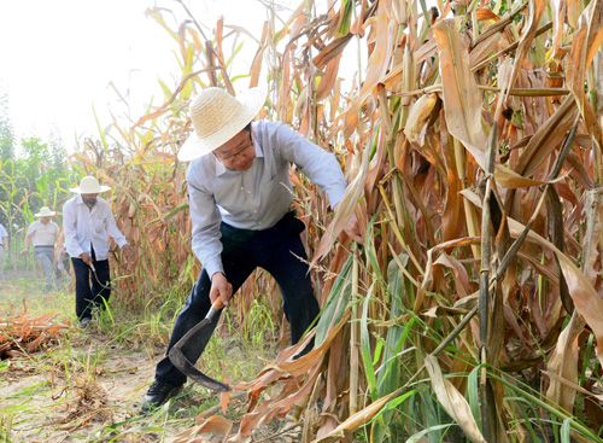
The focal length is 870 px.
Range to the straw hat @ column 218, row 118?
Approx. 3.25 m
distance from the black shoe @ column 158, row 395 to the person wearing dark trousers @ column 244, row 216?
Approx. 0.83 m
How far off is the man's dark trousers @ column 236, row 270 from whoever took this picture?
Approx. 3.70 m
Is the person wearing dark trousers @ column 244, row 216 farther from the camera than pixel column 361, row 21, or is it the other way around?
The person wearing dark trousers @ column 244, row 216
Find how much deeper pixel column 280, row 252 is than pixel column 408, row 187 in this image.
Approx. 1.03 m
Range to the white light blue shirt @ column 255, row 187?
Approx. 3.51 m
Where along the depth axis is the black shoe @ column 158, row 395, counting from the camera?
Approx. 3.62 m
